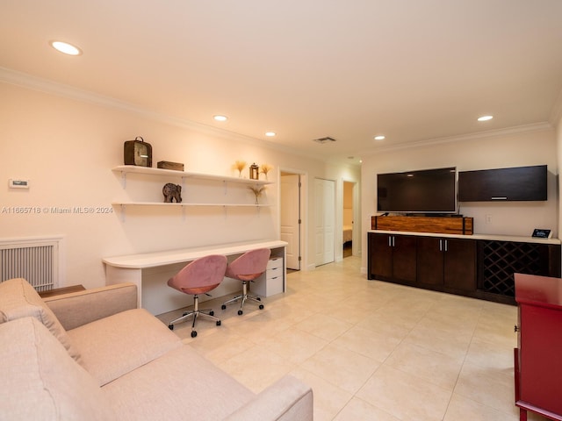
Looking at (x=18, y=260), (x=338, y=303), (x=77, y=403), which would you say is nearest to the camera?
(x=77, y=403)

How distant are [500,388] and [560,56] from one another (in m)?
2.56

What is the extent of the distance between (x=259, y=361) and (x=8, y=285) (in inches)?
71.9

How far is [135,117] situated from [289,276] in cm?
365

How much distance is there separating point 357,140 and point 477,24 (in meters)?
2.85

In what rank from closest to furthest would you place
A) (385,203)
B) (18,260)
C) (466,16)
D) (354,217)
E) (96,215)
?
(466,16) → (18,260) → (96,215) → (385,203) → (354,217)

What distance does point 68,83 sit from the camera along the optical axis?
101 inches

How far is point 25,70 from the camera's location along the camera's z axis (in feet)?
7.64

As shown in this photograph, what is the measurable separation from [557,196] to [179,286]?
16.0 ft

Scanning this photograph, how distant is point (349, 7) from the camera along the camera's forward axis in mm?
1590

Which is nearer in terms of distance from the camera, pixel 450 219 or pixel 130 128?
pixel 130 128

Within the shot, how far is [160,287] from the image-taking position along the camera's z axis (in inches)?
133

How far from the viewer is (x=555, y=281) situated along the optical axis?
2006 mm

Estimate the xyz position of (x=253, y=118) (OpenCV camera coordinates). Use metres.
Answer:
(-0.36, -1.18, 3.51)

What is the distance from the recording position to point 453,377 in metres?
2.13

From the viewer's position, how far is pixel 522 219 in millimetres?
3895

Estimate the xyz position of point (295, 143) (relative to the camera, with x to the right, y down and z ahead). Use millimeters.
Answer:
(255, -1182, 4781)

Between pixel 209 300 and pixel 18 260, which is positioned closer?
pixel 18 260

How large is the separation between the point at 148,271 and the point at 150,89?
203 centimetres

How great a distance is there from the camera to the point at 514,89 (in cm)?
266

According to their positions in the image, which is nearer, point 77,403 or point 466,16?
point 77,403

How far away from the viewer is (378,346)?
2580 mm

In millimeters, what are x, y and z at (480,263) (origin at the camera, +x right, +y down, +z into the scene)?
(2850, 758, 3877)
